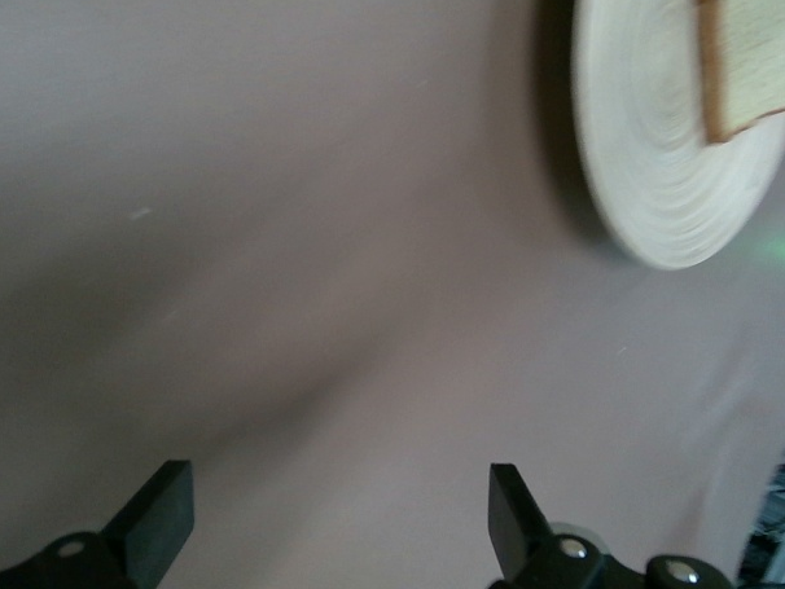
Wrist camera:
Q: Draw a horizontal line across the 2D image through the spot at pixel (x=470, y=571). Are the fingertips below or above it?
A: above
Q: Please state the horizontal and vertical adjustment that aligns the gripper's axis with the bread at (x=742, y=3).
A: right 268 mm and up 242 mm
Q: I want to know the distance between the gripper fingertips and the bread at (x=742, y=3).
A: 416 mm
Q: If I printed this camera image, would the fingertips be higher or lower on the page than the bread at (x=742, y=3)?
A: lower
